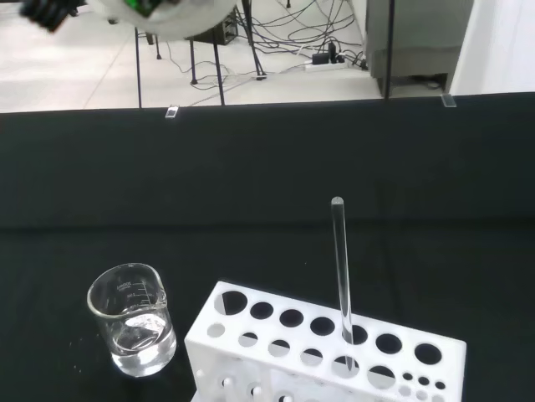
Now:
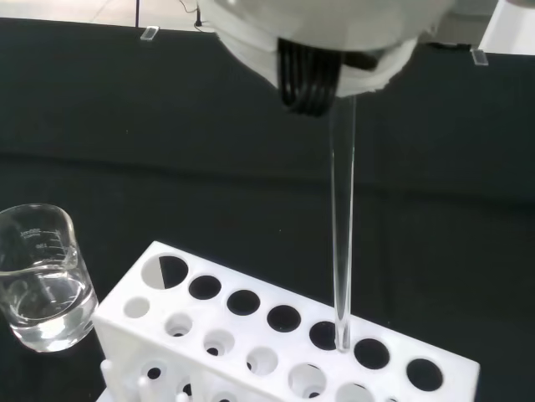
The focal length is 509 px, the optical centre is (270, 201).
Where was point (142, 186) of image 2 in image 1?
[190, 240]
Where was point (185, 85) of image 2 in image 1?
[209, 152]
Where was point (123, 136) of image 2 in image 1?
[166, 201]
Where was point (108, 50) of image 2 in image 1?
[140, 130]
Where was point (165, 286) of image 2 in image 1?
[230, 314]
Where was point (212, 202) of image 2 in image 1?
[248, 247]
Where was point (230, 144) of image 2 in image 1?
[254, 198]
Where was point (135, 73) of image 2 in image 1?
[166, 147]
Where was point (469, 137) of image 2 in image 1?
[447, 171]
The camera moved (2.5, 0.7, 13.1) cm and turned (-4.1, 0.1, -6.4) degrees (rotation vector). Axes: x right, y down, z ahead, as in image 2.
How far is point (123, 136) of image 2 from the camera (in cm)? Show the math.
Match in image 1: (166, 201)
Lens distortion: small
Without the rotation = (166, 201) rotated by (4.1, -0.1, 6.4) degrees = (167, 153)
Disparity in x = 167 - 123 = 44 px
Pixels from centre = 167 - 270 = -103 px
Depth = (focal length * move right - pixels from centre * move ahead) / disparity = (509 * 2.5 - (-103) * 13.1) / 44 = (1272.5 - (-1349.3)) / 44 = 2621.8 / 44 = 59.6 cm
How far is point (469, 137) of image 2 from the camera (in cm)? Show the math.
Match in image 1: (447, 171)
Lens distortion: small
Without the rotation = (447, 171) rotated by (4.1, -0.1, 6.4) degrees = (451, 154)
Disparity in x = 451 - 469 = -18 px
Pixels from centre = 451 - 270 = 181 px
Depth = (focal length * move right - pixels from centre * move ahead) / disparity = (509 * 2.5 - 181 * 13.1) / (-18) = (1272.5 - 2371.1) / (-18) = -1098.6 / (-18) = 61.0 cm
